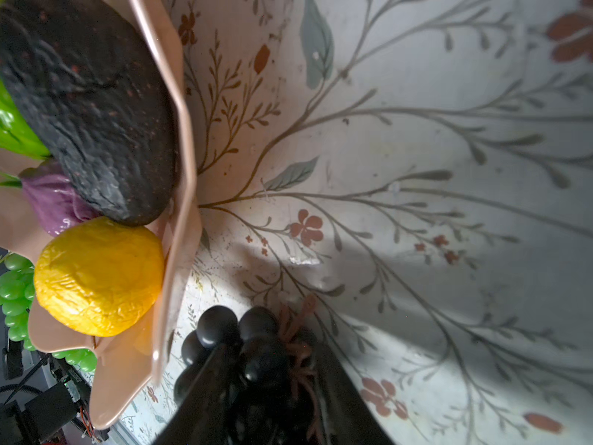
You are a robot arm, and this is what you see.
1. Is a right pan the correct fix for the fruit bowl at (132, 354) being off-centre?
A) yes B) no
B
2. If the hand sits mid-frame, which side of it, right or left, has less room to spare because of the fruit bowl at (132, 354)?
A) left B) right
A
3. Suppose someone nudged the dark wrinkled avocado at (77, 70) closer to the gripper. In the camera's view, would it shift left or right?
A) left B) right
B
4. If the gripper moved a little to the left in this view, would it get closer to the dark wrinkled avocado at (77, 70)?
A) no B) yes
B
